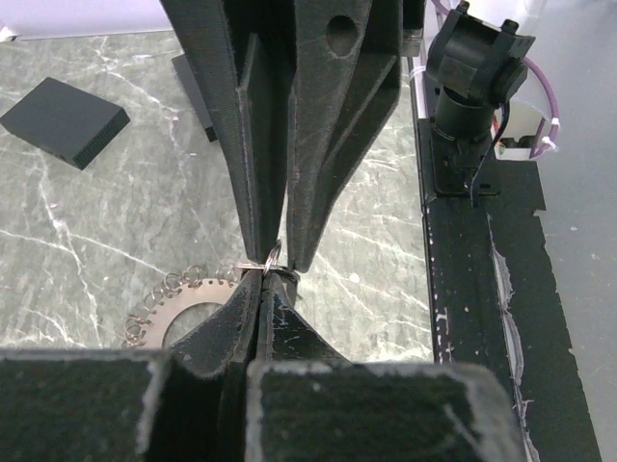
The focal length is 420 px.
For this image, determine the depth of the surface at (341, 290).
428mm

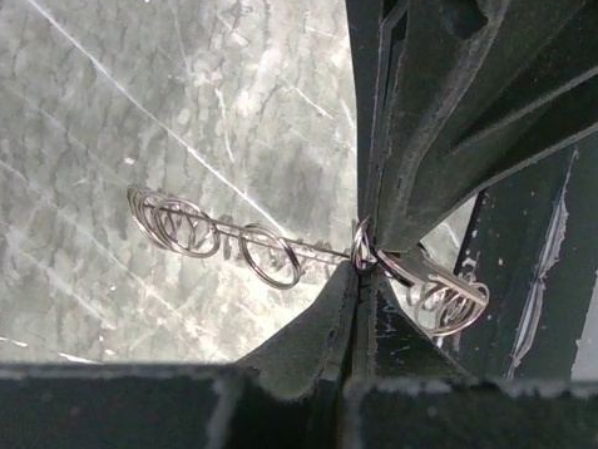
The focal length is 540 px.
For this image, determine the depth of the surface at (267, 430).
45mm

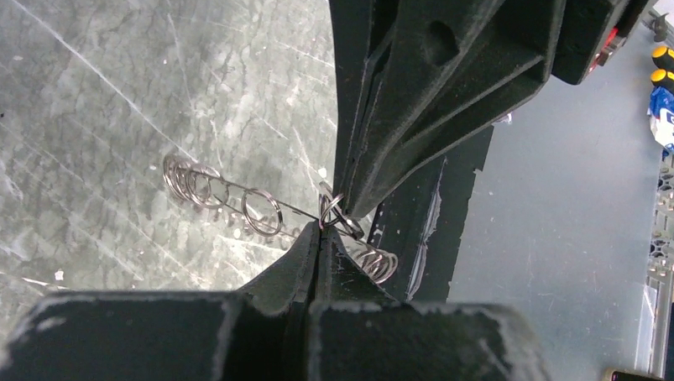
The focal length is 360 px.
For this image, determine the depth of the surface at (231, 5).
360mm

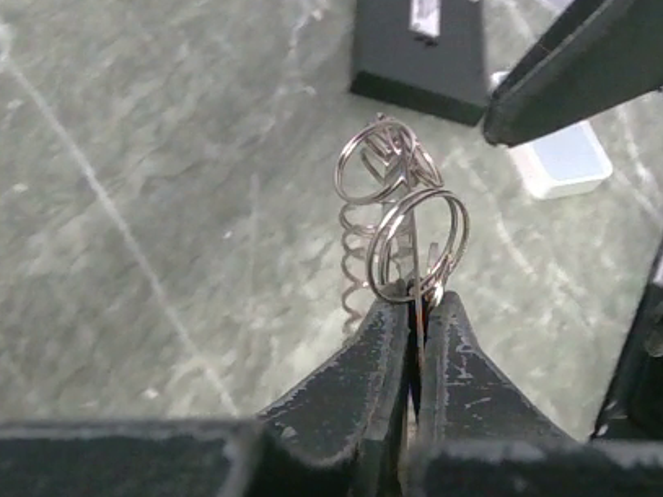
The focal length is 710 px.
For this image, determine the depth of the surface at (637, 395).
437mm

